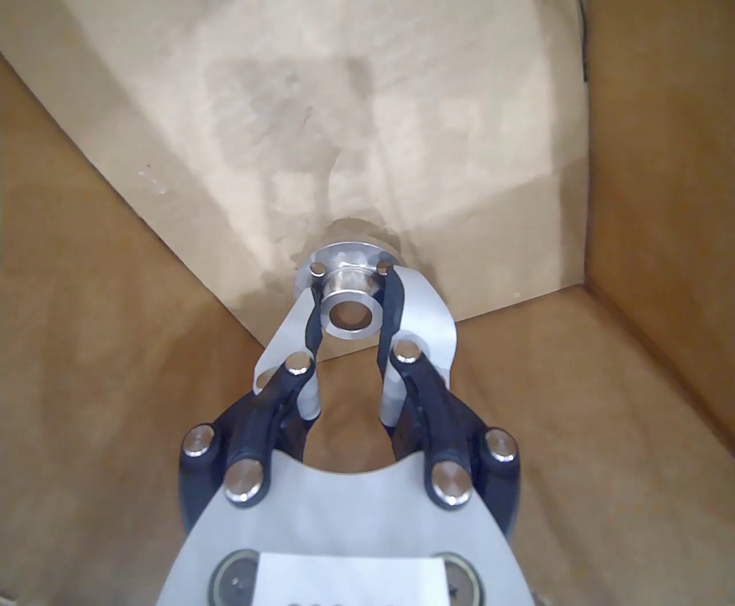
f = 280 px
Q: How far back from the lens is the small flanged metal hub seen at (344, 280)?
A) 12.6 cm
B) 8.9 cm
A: A
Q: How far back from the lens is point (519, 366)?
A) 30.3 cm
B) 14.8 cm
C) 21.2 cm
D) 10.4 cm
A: B
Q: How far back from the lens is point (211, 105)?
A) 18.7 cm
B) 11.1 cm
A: B
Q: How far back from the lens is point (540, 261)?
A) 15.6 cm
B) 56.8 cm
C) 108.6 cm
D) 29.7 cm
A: A
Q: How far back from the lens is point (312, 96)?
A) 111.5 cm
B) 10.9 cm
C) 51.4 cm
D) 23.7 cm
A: B
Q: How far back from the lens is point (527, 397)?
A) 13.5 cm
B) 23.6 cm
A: A
